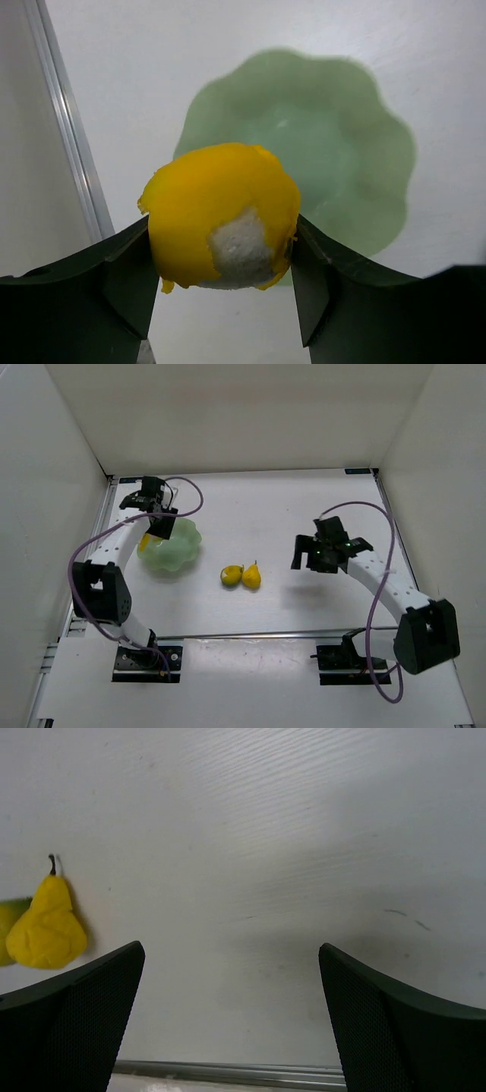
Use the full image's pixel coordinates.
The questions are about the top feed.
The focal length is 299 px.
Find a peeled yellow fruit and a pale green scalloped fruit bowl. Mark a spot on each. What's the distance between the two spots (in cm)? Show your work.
Peeled yellow fruit: at (220, 216), depth ≈ 10.6 cm
Pale green scalloped fruit bowl: at (341, 152), depth ≈ 31.4 cm
Offset in the image plane ≈ 12.5 cm
Depth offset = 31.4 - 10.6 = 20.8 cm
Distance = √(offset in the image plane² + depth offset²) = √(12.5² + 20.8²) = 24.3 cm
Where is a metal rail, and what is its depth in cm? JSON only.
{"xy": [72, 144], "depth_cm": 44.2}
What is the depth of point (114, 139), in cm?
39.6
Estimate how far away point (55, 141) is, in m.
0.46
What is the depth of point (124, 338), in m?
0.10
